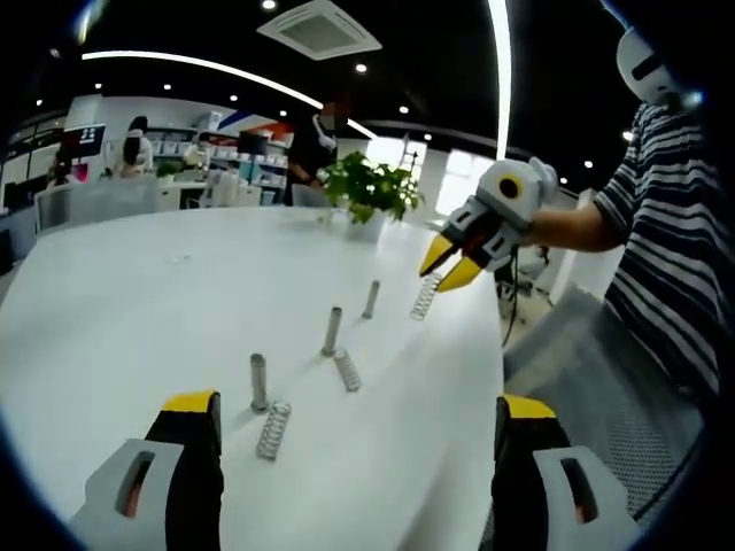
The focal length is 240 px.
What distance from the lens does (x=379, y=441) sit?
6.84 inches

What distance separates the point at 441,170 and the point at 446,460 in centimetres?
525.0

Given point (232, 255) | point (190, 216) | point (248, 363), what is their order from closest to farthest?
point (248, 363) → point (232, 255) → point (190, 216)

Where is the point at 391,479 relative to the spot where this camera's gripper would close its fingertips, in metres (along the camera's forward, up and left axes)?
(0.024, -0.088, -0.018)

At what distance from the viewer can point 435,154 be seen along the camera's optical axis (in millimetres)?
4464

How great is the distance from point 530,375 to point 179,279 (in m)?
0.576

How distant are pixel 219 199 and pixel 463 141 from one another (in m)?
4.489

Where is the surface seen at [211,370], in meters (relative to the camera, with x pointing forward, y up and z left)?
(0.195, -0.083, 0.148)

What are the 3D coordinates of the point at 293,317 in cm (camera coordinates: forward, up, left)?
(32.2, -4.4, 9.5)

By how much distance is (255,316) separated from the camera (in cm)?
30.1

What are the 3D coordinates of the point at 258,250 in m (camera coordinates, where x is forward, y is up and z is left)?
(0.546, 0.083, 0.250)

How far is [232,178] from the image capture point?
2328mm

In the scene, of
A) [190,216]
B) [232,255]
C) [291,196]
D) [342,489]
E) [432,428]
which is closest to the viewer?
[342,489]

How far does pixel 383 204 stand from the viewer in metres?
0.854

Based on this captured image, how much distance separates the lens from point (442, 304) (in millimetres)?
490

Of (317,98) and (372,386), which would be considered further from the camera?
(317,98)

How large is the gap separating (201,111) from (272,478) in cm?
558.3

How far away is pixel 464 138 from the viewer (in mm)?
3819

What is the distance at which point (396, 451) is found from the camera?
166mm

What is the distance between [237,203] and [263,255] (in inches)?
103.08

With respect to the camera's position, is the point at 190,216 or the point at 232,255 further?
the point at 190,216

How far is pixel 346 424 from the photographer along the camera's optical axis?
0.185 m

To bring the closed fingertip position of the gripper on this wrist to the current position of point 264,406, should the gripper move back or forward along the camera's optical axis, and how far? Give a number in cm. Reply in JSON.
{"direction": "forward", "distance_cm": 6.0}

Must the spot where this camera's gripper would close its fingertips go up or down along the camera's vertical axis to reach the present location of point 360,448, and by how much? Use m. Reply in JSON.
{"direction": "down", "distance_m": 0.073}

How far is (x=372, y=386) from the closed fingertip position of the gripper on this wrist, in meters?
0.130

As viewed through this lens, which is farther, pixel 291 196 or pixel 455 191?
pixel 455 191

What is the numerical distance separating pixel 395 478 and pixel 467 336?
289mm
